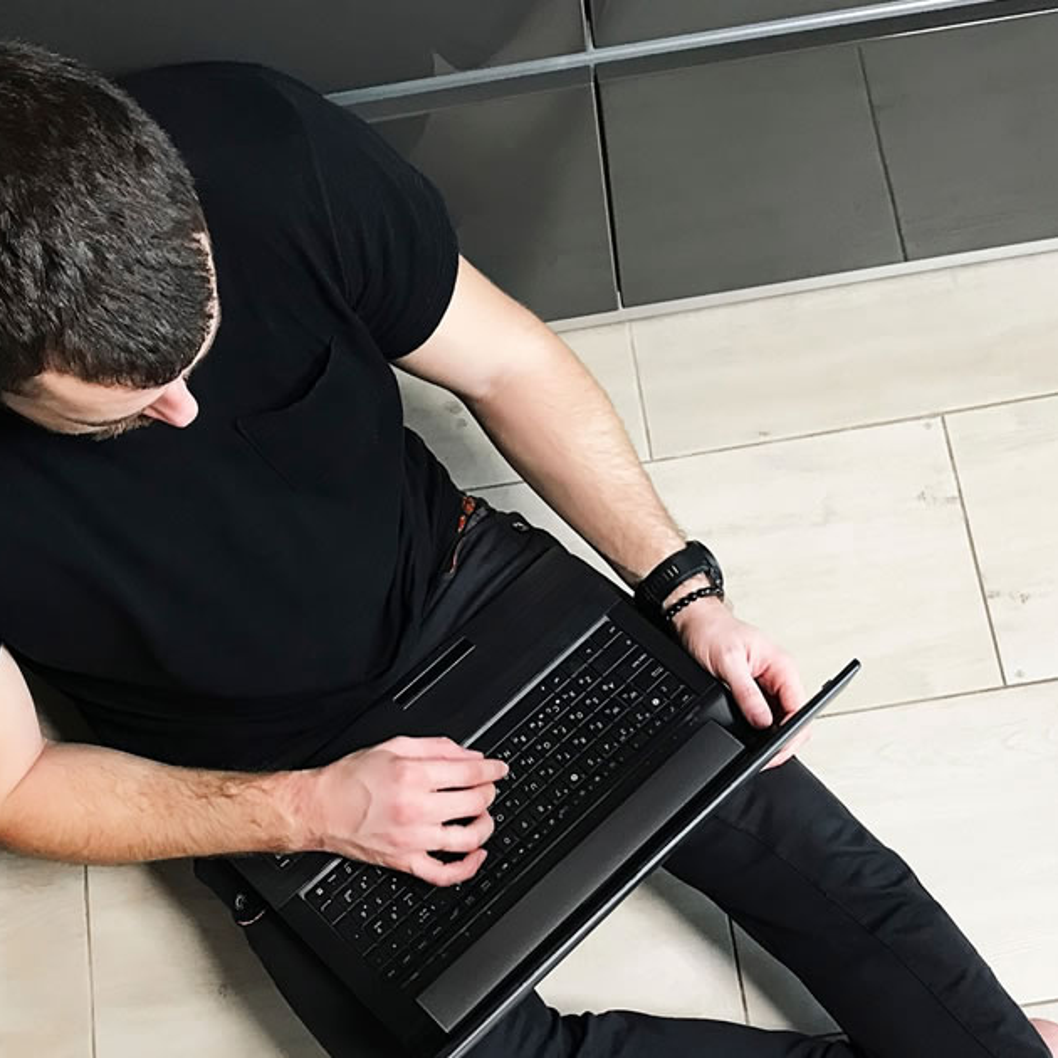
Q1. Give the depth of the black t-shirt at pixel x=148, y=516 relative to the camera. (in m) Roughly is fine.
A1. roughly 1.7 meters

Q2. Relative to the camera, is the spot at pixel x=942, y=331 farther off than the spot at pixel x=618, y=14?
A2. yes

Q3. Which one is closer up, the spot at pixel x=833, y=638 or the laptop keyboard at pixel x=528, y=808?
A3. the laptop keyboard at pixel x=528, y=808

Q4. Less than 3.8 meters from the camera: is that where the spot at pixel x=926, y=828 is?
A4. yes

Q5. Any idea how far the laptop keyboard at pixel x=528, y=808 is from the black t-shirt at pixel x=148, y=516, in m? Roughly is fine.
A5. roughly 0.4 meters

Q6. How far off is the spot at pixel x=942, y=331 from the spot at pixel x=618, y=14, in m? Roughly is fine.
A6. roughly 0.5 meters

Q7. What is the Euclidean distance between the spot at pixel x=926, y=828 and the spot at pixel x=833, y=638, in m? Roughly is fine.
A7. roughly 0.2 meters

